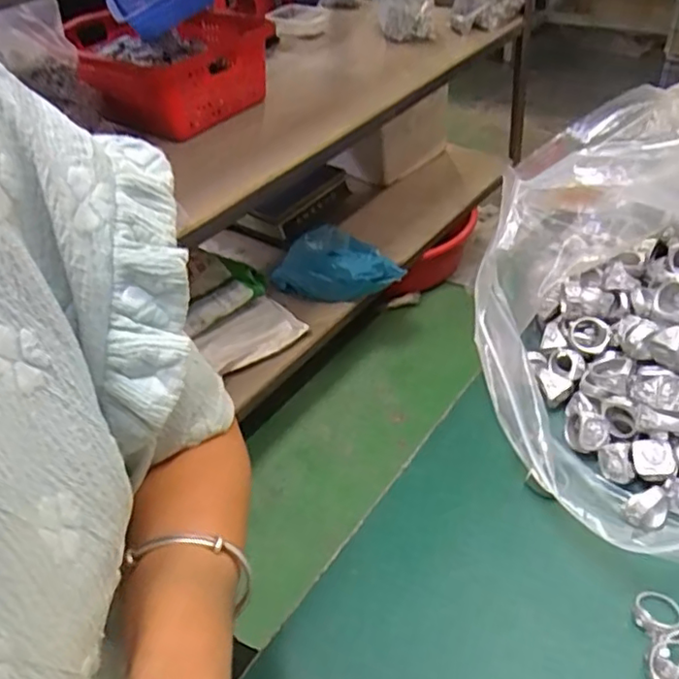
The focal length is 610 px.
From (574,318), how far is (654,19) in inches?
94.82

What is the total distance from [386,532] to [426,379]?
1052 mm

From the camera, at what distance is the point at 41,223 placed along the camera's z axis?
0.718 feet

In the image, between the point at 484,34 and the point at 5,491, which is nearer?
the point at 5,491

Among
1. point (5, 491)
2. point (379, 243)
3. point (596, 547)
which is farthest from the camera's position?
point (379, 243)

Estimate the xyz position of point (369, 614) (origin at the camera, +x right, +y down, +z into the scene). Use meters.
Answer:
(0.016, 0.152, 0.337)

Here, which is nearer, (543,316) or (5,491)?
(5,491)

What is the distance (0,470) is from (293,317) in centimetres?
113.8

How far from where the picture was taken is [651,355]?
39.3 centimetres

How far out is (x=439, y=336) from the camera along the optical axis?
1513 millimetres

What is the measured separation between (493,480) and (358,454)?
2.894 ft

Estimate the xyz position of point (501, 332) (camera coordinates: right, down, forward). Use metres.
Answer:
(0.110, -0.005, 0.412)

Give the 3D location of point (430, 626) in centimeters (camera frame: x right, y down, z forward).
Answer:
(4.9, 15.5, 33.0)

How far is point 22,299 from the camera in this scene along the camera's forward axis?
0.670 ft

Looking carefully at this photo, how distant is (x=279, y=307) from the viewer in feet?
4.45

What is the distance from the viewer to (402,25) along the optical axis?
149.3 cm

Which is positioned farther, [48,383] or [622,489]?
[622,489]

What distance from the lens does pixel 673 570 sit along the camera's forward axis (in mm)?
340

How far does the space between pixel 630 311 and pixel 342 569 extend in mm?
269

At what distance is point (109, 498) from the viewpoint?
23.2 cm

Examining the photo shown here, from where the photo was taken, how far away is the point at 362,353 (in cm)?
153.2

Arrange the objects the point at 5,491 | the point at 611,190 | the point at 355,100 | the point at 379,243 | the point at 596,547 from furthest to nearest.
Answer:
1. the point at 379,243
2. the point at 355,100
3. the point at 611,190
4. the point at 596,547
5. the point at 5,491

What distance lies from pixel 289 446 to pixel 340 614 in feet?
3.25
